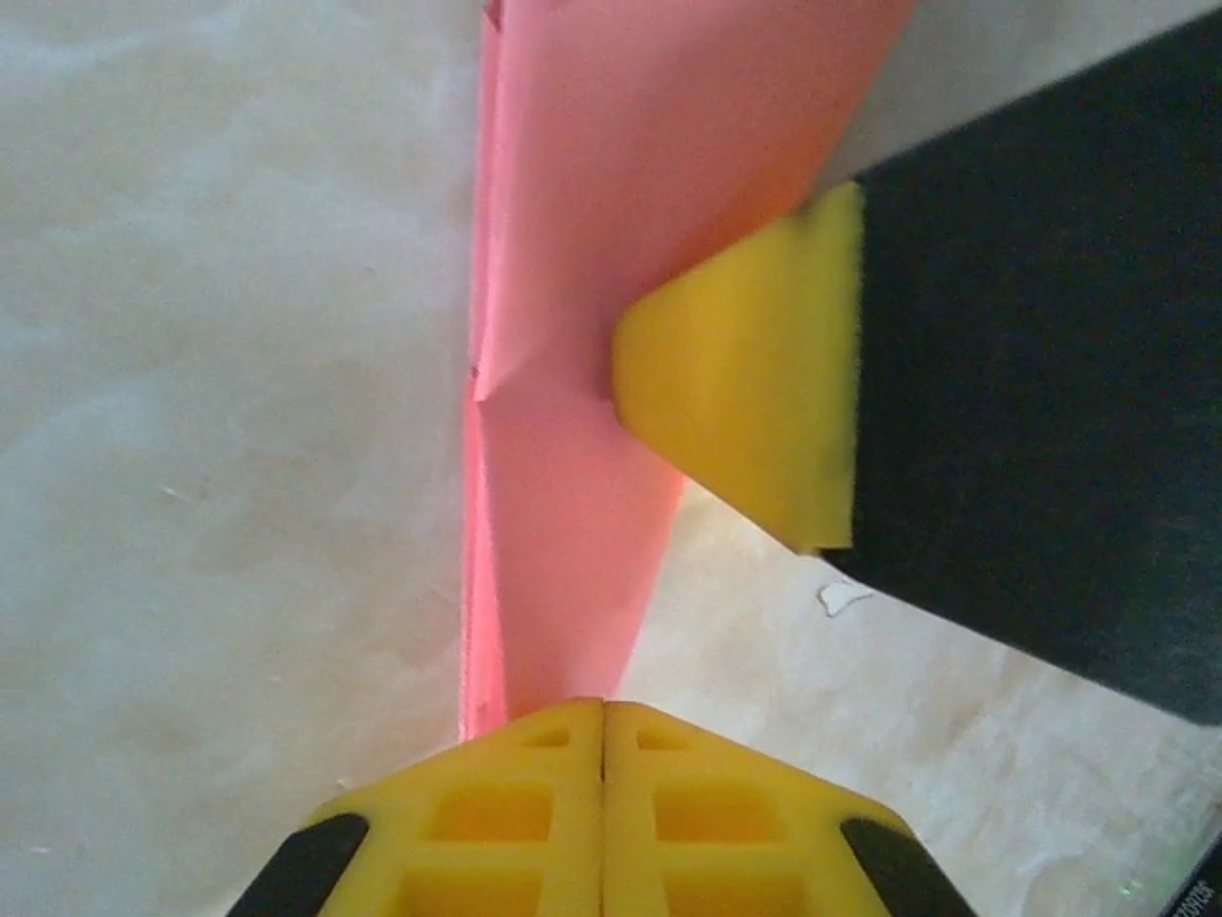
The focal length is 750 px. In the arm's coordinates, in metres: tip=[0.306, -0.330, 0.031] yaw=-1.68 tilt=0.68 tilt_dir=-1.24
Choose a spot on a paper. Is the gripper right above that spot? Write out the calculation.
Paper: at (611, 191)
Where the gripper would land: (540, 691)
Gap right in the image ≈ 0.010 m
Gap up in the image ≈ 0.067 m
Image right, in the arm's axes = (cos(yaw), sin(yaw)) = (cos(-1.68), sin(-1.68)) = (-0.109, -0.994)
Image up, in the arm's axes = (-sin(yaw), cos(yaw)) = (0.994, -0.109)
Move = gap right · image right + gap up · image up = 0.010 · (-0.109, -0.994) + 0.067 · (0.994, -0.109) = (0.066, -0.017) m
Goal = tip + move = (0.306, -0.330) + (0.066, -0.017) = (0.372, -0.347) m
Length of the move = √(0.066² + (-0.017)²) = 0.068 m
Lined up (within 0.02 m)? 0.068 ≥ 0.02, so no
